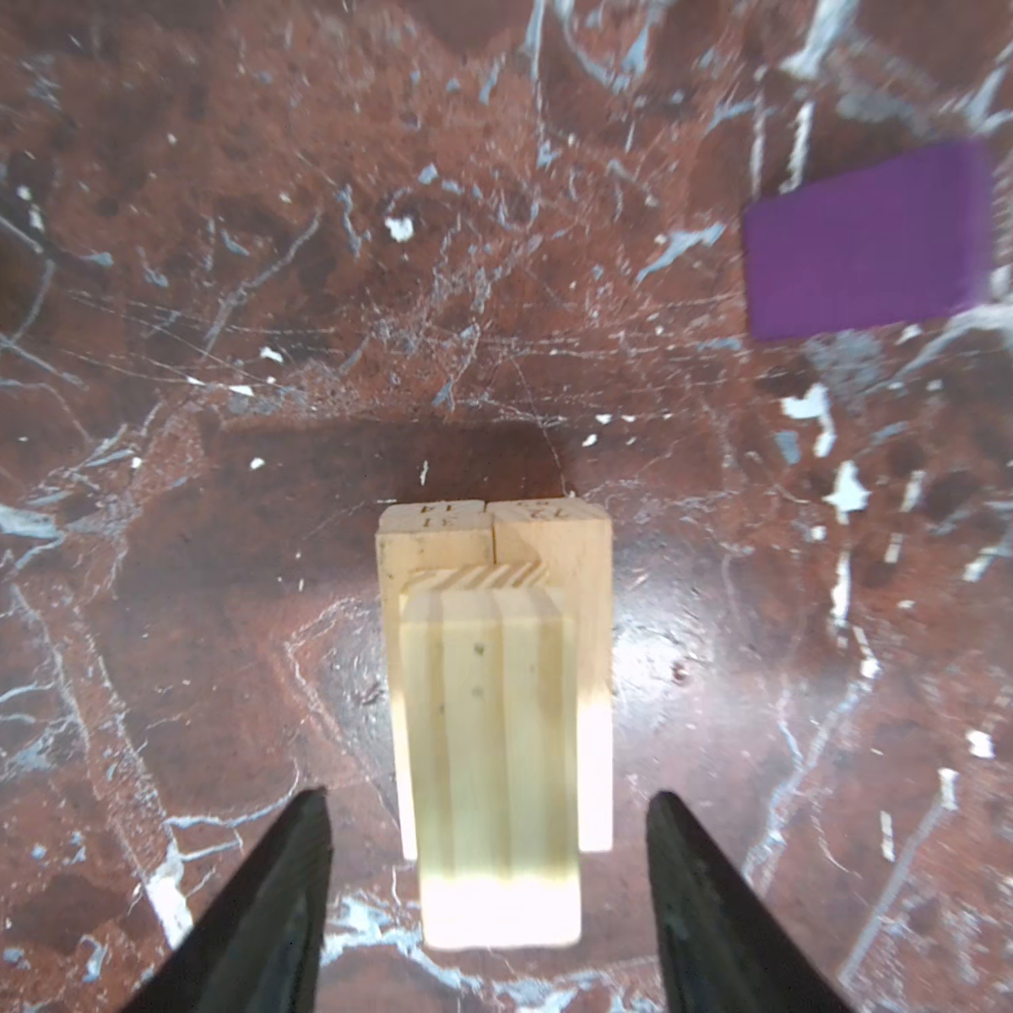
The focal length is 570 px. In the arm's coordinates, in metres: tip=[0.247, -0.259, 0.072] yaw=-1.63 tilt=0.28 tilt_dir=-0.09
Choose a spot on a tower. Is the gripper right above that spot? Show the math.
Tower: at (490, 614)
Going straight down, the gripper lands at: (488, 814)
Offset right in the image ≈ 0.000 m
Offset up in the image ≈ 0.033 m
Image right, in the arm's axes = (cos(yaw), sin(yaw)) = (cos(-1.63), sin(-1.63)) = (-0.059, -0.998)
Image up, in the arm's axes = (-sin(yaw), cos(yaw)) = (0.998, -0.059)
Move = offset right × image right + offset up × image up = 0.000 × (-0.059, -0.998) + 0.033 × (0.998, -0.059) = (0.033, -0.002) m
Goal = tip + move = (0.247, -0.259) + (0.033, -0.002) = (0.280, -0.261) m
Distance to move = √(0.033² + (-0.002)²) = 0.033 m
Lined up (within 0.02 m)? 0.033 ≥ 0.02, so no
